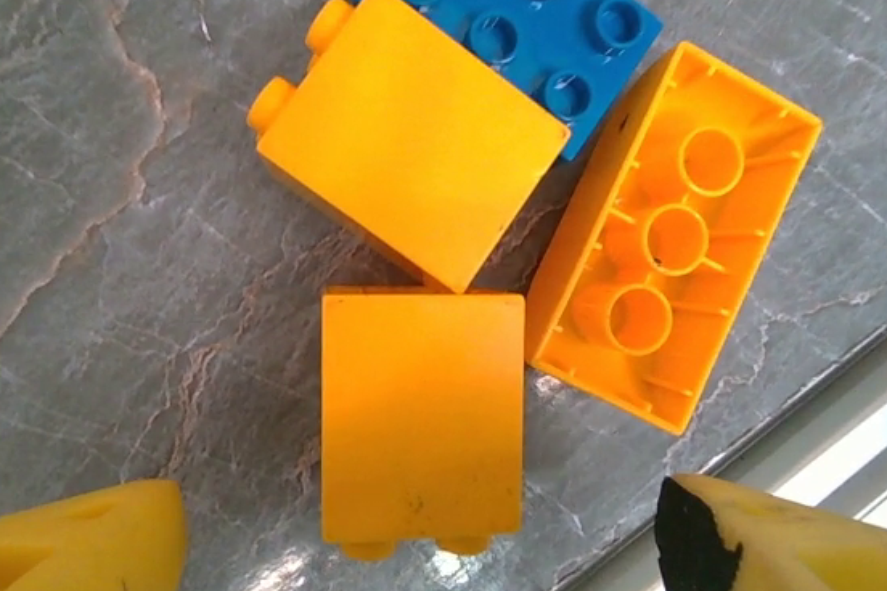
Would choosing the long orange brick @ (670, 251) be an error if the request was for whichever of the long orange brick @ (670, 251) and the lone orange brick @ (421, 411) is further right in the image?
no

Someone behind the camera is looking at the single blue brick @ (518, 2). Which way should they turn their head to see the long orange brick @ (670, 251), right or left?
right

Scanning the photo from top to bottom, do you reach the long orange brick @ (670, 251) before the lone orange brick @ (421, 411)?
yes

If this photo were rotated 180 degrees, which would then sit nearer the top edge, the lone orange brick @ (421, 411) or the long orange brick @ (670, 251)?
the lone orange brick

